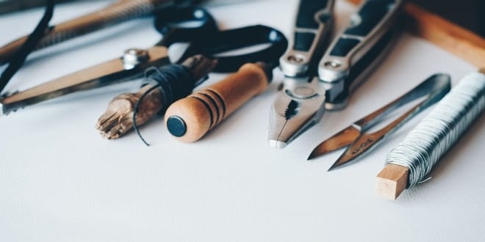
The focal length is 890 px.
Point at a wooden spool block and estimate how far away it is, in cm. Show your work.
Position in the image: (392, 181)
Edge pixels: (381, 196), (403, 166)
Span in pixels = sqrt((403 - 381)^2 + (196 - 166)^2) = 37 px
True span ≈ 1.9 cm
Distance from the camera = focal length * true span / span in pixels = 890 * 1.9 / 37 = 45.7 cm
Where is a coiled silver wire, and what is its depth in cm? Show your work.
Position in the image: (439, 128)
Edge pixels: (407, 187), (483, 74)
Span in pixels = sqrt((483 - 407)^2 + (187 - 74)^2) = 136 px
True span ≈ 7.7 cm
Distance from the camera = focal length * true span / span in pixels = 890 * 7.7 / 136 = 50.4 cm
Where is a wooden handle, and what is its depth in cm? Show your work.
Position in the image: (214, 103)
Edge pixels: (169, 131), (264, 72)
Span in pixels = sqrt((264 - 169)^2 + (131 - 72)^2) = 112 px
True span ≈ 6.5 cm
Distance from the camera = focal length * true span / span in pixels = 890 * 6.5 / 112 = 51.7 cm
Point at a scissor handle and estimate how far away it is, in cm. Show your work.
Position in the image: (239, 43)
Edge pixels: (185, 52), (287, 42)
Span in pixels = sqrt((287 - 185)^2 + (52 - 42)^2) = 102 px
True span ≈ 7.0 cm
Distance from the camera = focal length * true span / span in pixels = 890 * 7.0 / 102 = 61.1 cm
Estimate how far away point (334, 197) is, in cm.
48.2
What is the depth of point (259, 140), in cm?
52.8
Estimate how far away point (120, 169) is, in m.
0.50
